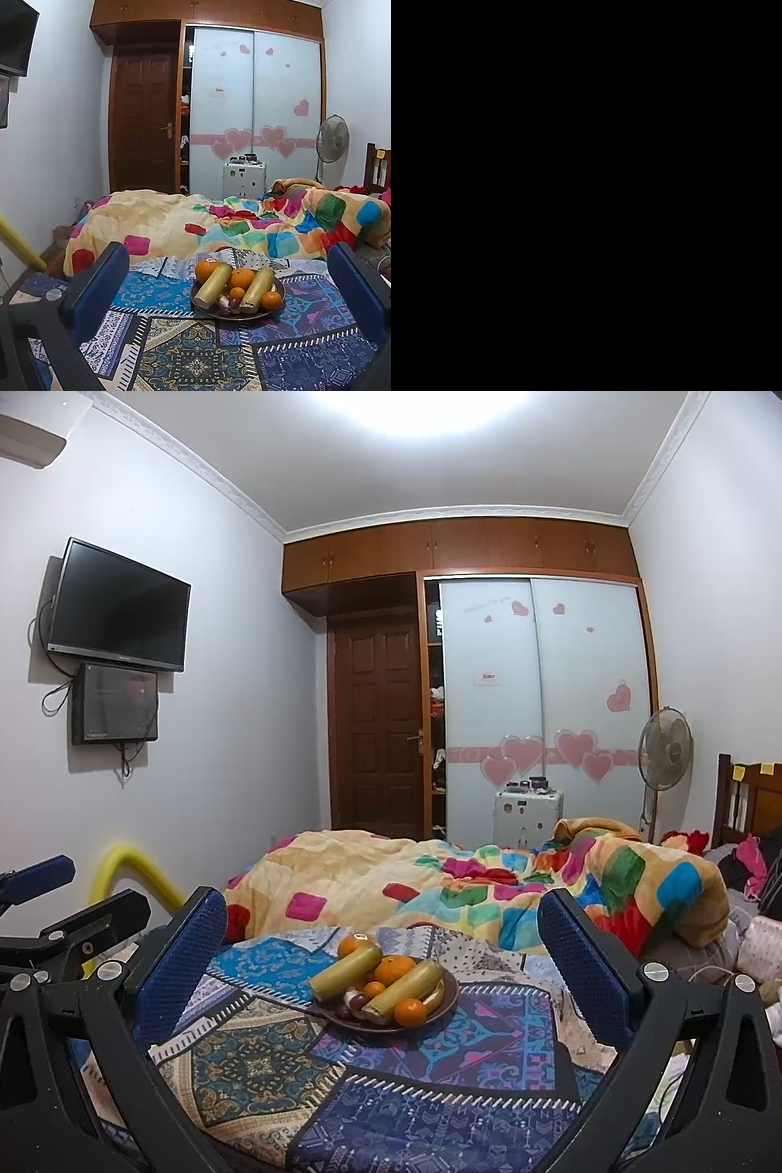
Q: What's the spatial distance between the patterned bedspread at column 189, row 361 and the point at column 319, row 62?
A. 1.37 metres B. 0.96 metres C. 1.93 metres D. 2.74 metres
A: D
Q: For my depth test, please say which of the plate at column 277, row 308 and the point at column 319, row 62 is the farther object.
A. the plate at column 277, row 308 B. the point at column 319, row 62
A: B
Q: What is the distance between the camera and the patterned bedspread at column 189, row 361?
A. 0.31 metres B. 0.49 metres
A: A
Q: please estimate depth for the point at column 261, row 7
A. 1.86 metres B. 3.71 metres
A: A
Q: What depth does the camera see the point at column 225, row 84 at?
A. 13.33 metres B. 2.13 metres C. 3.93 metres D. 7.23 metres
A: B
